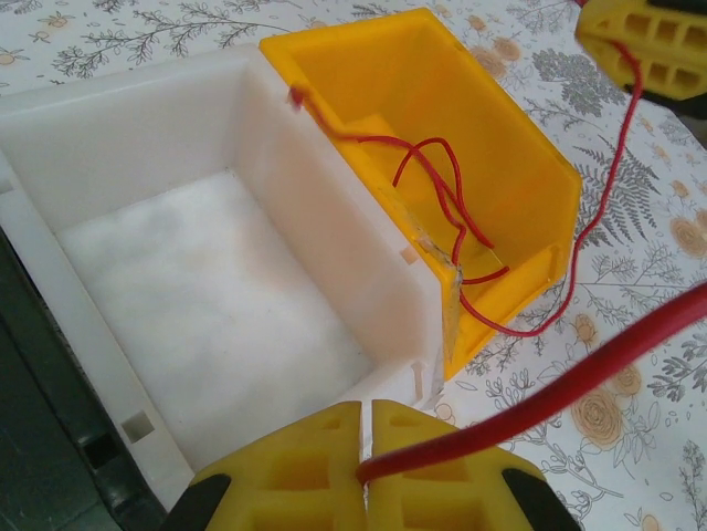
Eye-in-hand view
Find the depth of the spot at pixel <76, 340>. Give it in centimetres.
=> 12.3 centimetres.
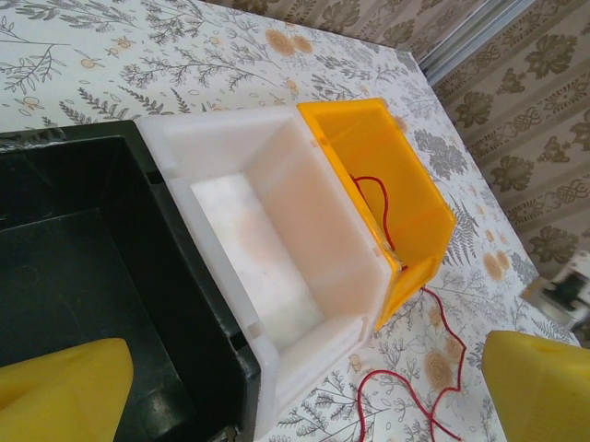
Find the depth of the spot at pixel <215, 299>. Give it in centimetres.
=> 16.6 centimetres.
